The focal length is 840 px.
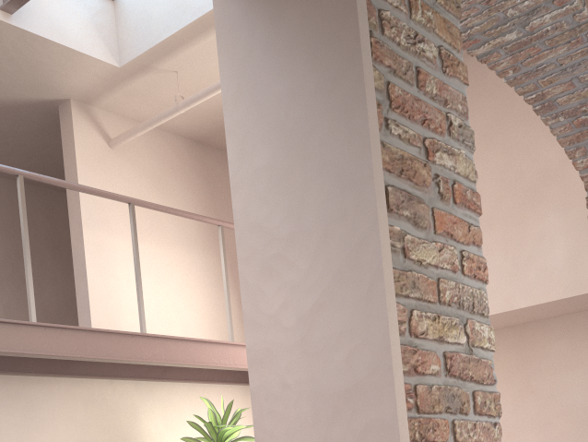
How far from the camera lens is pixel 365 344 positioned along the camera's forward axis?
5.44 feet

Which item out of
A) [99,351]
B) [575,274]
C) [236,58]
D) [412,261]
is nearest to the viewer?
[412,261]

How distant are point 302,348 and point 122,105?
5.88 metres

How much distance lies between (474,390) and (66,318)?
7.24 m

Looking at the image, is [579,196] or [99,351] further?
[579,196]

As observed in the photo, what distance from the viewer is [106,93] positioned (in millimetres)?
7147

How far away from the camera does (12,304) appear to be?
8.13m

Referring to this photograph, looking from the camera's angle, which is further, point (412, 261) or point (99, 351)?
point (99, 351)

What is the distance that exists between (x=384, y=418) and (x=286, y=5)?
897 mm

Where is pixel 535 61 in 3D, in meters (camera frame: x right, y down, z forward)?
(0.85, -0.54, 3.21)

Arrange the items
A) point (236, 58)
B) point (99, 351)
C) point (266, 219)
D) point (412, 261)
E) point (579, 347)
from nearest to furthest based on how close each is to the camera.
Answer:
point (412, 261), point (266, 219), point (236, 58), point (99, 351), point (579, 347)

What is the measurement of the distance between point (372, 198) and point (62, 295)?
24.1ft

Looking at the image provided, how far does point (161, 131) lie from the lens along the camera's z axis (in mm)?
7844

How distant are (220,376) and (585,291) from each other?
3.16 meters

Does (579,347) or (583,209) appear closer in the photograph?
(583,209)

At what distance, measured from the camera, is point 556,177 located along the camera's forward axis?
6.39m

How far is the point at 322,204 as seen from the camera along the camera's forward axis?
1794 millimetres

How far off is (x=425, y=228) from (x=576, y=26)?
1498mm

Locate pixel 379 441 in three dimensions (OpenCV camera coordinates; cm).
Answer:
(17, 42, 159)

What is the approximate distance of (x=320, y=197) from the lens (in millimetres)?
1800

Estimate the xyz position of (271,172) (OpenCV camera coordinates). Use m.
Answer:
(-0.05, -0.10, 1.90)

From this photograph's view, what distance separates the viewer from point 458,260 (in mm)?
1915

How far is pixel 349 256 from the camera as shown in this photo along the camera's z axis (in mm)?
1723
